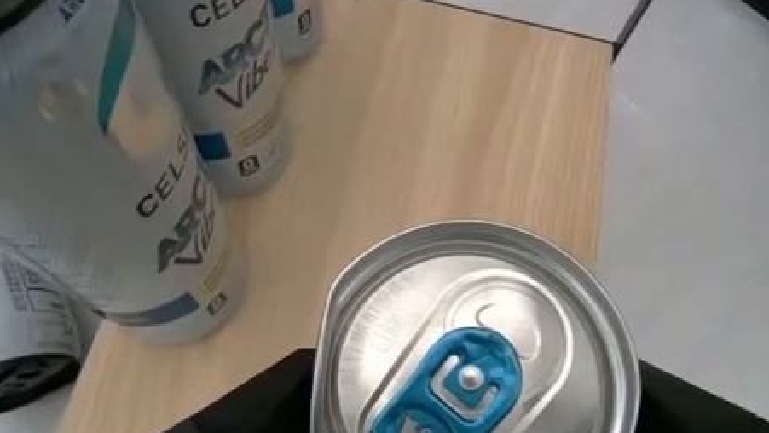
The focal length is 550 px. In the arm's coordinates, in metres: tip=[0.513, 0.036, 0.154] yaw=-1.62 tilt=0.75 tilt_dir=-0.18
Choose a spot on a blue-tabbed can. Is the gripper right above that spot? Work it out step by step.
Blue-tabbed can: at (474, 389)
Where the gripper would land: (448, 370)
Gap right in the image ≈ -0.001 m
Gap up in the image ≈ -0.008 m
Image right, in the arm's axes = (cos(yaw), sin(yaw)) = (cos(-1.62), sin(-1.62)) = (-0.049, -0.999)
Image up, in the arm's axes = (-sin(yaw), cos(yaw)) = (0.999, -0.049)
Move = gap right × image right + gap up × image up = -0.001 × (-0.049, -0.999) + (-0.008) × (0.999, -0.049) = (-0.008, 0.001) m
Target = tip + move = (0.513, 0.036) + (-0.008, 0.001) = (0.505, 0.037) m
Length of the move = √((-0.008)² + 0.001²) = 0.008 m
Lined up (within 0.02 m)? 0.008 < 0.02, so yes
